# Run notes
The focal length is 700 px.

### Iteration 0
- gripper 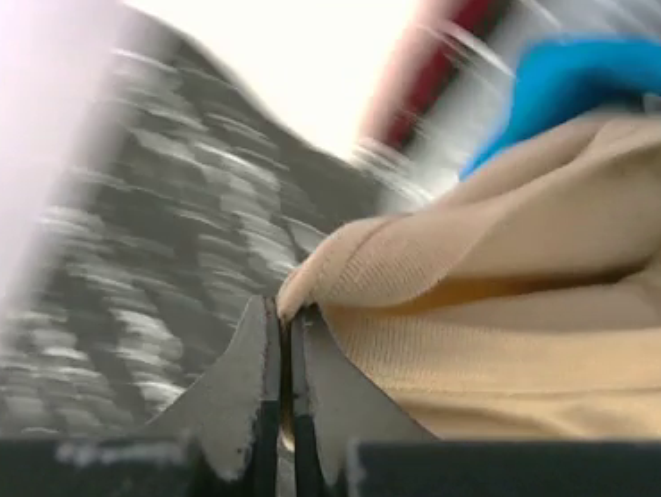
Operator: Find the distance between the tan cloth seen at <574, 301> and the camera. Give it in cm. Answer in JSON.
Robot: {"value_cm": 19.7}
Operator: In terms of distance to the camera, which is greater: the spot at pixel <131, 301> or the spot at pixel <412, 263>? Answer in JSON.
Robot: {"value": "spot at pixel <131, 301>"}
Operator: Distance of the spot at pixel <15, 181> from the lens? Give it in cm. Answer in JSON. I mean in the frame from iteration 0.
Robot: {"value_cm": 70.7}
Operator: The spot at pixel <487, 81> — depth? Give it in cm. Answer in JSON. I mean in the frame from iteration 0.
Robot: {"value_cm": 46.2}

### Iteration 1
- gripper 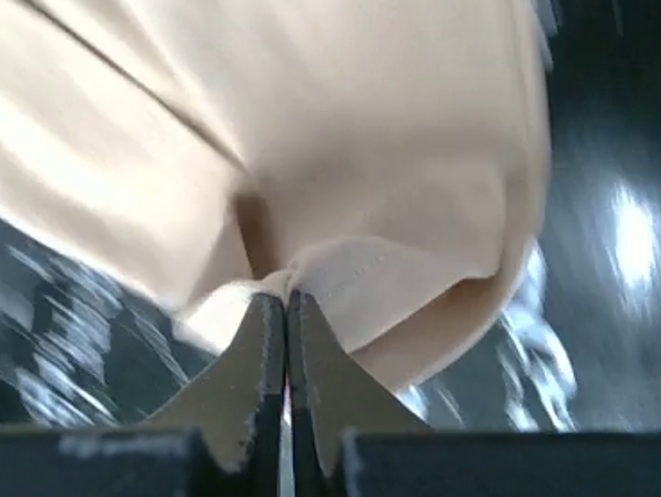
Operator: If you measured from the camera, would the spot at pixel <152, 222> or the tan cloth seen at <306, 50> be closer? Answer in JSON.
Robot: {"value": "tan cloth seen at <306, 50>"}
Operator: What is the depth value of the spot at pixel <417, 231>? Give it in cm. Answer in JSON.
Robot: {"value_cm": 22.2}
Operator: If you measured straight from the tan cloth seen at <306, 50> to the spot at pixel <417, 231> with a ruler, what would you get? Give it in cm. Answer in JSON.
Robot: {"value_cm": 6.6}
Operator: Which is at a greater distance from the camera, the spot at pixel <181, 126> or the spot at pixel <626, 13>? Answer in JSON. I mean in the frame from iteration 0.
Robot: {"value": "spot at pixel <181, 126>"}
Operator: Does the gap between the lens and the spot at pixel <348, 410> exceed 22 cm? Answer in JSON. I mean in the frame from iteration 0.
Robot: {"value": false}

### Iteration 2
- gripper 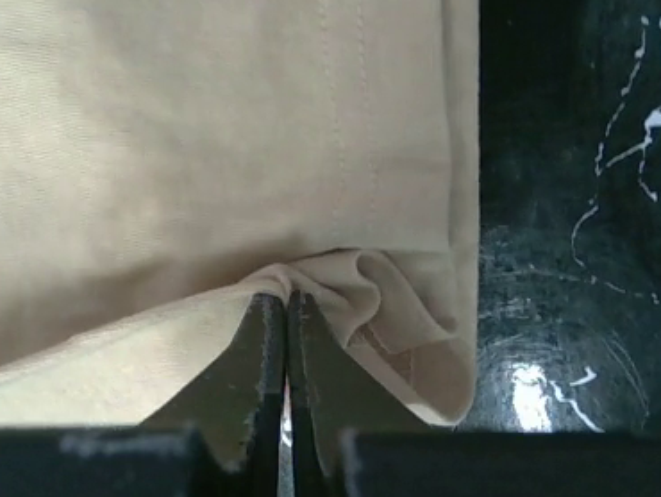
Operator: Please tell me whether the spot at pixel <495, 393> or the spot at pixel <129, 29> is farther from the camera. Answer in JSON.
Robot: {"value": "spot at pixel <495, 393>"}
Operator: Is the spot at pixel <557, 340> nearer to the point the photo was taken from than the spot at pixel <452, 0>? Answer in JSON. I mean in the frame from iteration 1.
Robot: {"value": false}
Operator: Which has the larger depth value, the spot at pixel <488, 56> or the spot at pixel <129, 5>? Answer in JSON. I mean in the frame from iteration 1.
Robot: {"value": "spot at pixel <129, 5>"}
